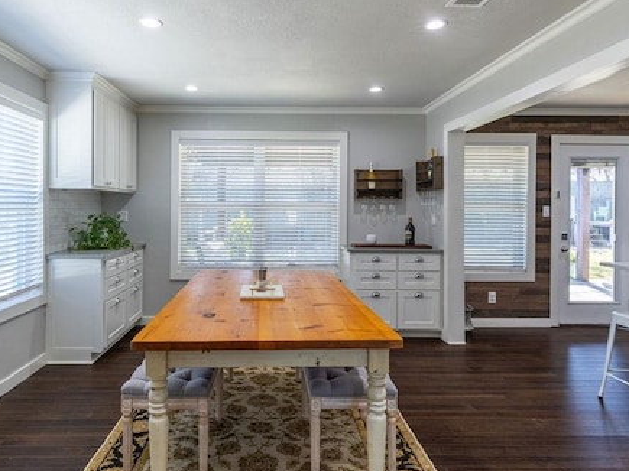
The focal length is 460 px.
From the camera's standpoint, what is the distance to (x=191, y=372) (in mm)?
2334

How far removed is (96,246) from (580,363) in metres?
4.42

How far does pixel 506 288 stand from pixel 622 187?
1716mm

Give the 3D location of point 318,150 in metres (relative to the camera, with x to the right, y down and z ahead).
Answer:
(0.03, -0.97, 5.18)

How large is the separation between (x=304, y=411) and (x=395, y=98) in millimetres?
3270

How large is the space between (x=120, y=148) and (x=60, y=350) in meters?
1.96

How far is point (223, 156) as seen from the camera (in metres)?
5.04

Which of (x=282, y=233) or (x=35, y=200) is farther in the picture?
(x=282, y=233)

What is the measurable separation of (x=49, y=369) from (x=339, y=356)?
2.86 meters

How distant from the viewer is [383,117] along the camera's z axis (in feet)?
17.2

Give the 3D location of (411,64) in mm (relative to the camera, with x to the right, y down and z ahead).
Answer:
(752, -1355, 3614)

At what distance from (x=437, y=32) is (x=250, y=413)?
271 centimetres

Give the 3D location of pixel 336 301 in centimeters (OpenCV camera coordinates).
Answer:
(11, 36, 260)

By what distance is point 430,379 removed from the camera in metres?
3.72

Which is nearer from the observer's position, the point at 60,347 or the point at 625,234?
the point at 60,347

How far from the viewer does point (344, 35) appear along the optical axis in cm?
293

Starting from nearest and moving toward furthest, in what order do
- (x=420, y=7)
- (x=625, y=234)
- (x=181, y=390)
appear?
1. (x=181, y=390)
2. (x=420, y=7)
3. (x=625, y=234)

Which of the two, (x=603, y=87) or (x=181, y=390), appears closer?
(x=181, y=390)

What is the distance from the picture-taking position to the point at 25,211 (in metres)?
3.38

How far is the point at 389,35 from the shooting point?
296 cm

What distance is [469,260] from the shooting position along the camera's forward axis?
537 cm

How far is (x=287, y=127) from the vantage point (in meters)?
5.09

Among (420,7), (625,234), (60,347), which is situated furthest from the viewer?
(625,234)
